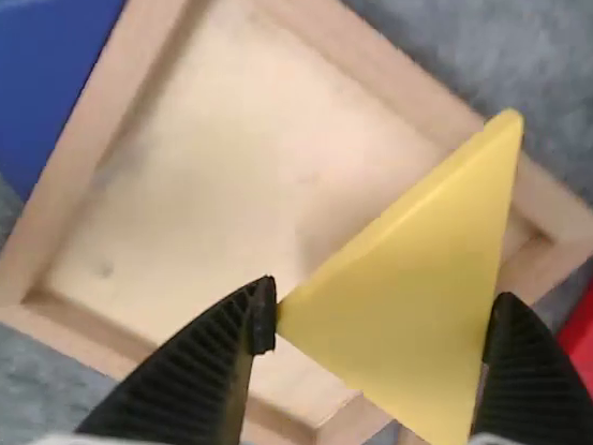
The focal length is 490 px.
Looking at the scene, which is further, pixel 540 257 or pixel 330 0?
pixel 540 257

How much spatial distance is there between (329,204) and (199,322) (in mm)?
52

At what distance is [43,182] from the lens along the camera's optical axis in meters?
0.134

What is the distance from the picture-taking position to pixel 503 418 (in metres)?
0.083

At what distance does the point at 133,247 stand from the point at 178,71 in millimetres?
54

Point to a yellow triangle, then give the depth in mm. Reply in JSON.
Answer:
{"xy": [410, 302], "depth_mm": 113}

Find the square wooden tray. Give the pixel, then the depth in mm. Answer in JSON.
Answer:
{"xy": [86, 143], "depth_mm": 132}

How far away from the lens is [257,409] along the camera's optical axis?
16.6 cm

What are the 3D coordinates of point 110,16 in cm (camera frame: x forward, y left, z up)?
(11.6, 4.4, 4.9)

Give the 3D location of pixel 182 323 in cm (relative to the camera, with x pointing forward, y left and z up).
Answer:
(15.7, 3.6, -3.2)

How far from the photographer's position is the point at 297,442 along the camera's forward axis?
173mm

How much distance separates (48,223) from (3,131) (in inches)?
1.06

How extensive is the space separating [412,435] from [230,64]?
14.0 cm

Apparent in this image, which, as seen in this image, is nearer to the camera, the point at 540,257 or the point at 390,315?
the point at 390,315

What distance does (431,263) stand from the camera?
10.8 centimetres

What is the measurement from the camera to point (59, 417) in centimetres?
17.7

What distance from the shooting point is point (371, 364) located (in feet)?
0.398

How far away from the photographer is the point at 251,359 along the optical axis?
0.110 m
